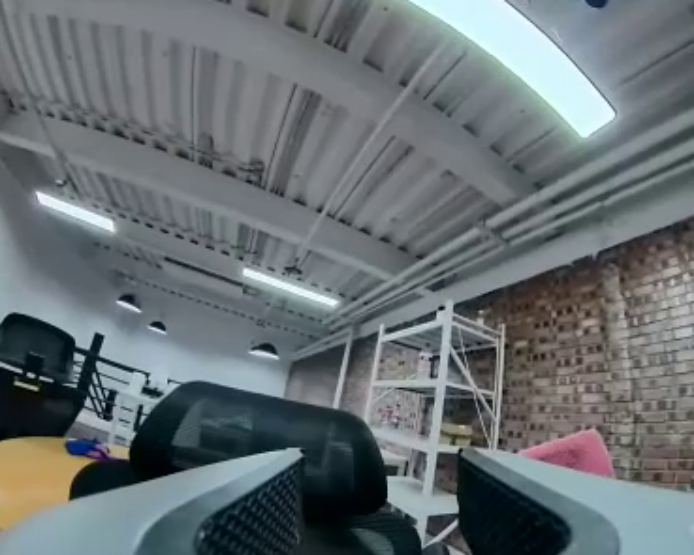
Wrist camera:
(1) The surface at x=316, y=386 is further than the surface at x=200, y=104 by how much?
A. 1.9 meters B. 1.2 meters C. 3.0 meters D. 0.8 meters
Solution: C
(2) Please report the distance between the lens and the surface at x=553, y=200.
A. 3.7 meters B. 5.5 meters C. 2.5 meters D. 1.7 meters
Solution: D
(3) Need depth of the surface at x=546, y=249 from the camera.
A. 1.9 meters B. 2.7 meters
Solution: A
